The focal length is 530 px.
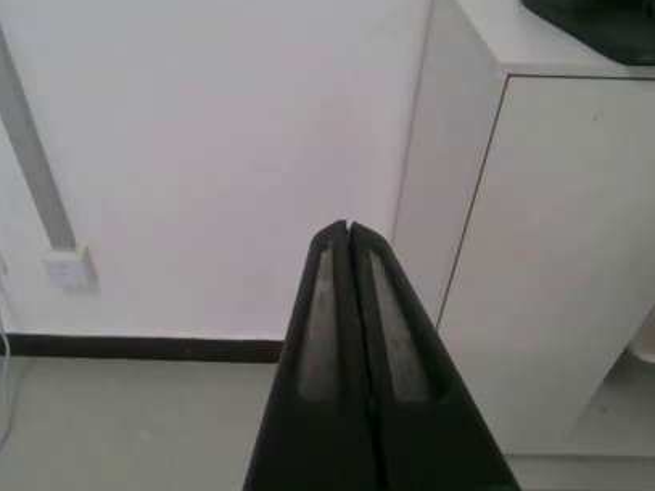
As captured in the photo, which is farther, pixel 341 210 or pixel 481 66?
pixel 341 210

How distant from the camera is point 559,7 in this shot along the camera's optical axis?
1.432ft

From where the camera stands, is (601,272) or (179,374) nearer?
(601,272)

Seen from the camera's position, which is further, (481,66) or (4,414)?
(4,414)

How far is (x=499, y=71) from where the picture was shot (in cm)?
38.3

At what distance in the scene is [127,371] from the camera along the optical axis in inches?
37.00

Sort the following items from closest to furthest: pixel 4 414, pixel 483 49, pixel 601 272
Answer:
1. pixel 483 49
2. pixel 601 272
3. pixel 4 414

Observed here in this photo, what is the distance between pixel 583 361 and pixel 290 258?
1.418 feet

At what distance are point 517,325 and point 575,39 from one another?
289 millimetres

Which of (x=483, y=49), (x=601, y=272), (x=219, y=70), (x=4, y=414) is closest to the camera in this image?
(x=483, y=49)

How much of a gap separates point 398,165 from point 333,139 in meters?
0.098

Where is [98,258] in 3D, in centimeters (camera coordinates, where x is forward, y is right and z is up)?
(81.5, -36.7, -2.0)

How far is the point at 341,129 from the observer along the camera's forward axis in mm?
694

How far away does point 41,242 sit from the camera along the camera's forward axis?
789mm

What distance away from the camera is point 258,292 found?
0.875 m

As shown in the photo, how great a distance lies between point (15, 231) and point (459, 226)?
66.6 centimetres

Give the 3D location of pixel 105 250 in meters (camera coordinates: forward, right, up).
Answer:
(0.804, -0.351, -0.008)

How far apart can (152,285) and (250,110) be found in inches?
14.10

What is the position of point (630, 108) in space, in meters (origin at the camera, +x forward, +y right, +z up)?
(0.408, 0.229, 0.104)

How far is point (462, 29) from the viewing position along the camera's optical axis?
47.1cm

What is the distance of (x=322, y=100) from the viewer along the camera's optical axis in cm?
66.8

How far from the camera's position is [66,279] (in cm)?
81.0

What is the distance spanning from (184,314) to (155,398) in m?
0.162
